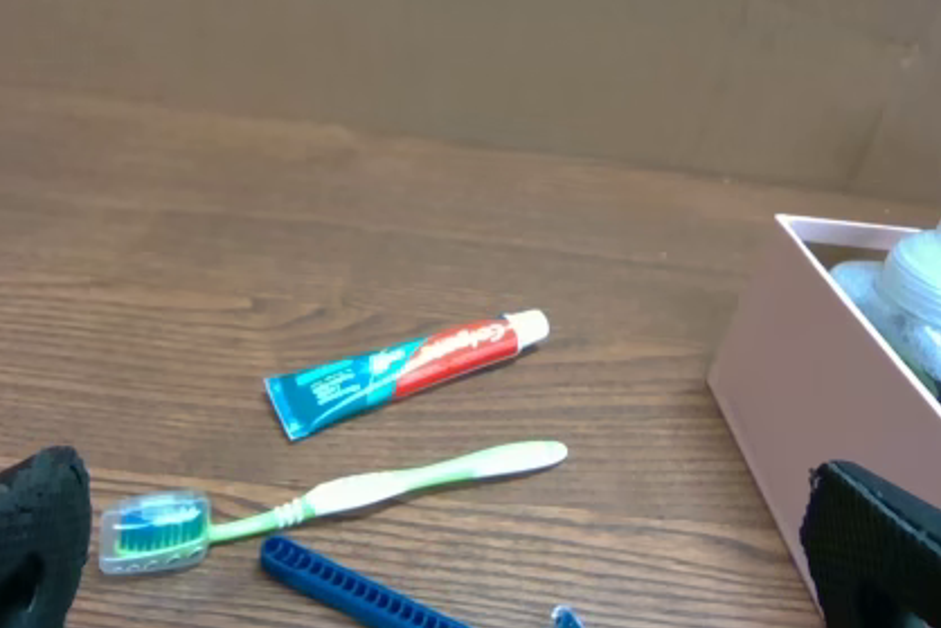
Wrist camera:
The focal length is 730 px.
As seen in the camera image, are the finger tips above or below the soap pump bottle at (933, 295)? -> Below.
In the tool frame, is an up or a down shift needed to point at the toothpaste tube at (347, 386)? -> Down.
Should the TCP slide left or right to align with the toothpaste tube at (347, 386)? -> Left.
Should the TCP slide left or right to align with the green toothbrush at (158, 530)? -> Left.
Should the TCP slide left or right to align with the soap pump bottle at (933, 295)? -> Right.
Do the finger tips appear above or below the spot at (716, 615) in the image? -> Above.
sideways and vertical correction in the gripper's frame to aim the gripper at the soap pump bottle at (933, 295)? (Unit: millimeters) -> 180 mm right; 70 mm down.
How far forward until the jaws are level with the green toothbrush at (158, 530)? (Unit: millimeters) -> About 107 mm.
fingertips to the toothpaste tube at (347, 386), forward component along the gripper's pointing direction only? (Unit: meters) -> About 0.196 m.
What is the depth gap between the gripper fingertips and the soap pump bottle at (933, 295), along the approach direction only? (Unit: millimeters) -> About 162 mm.
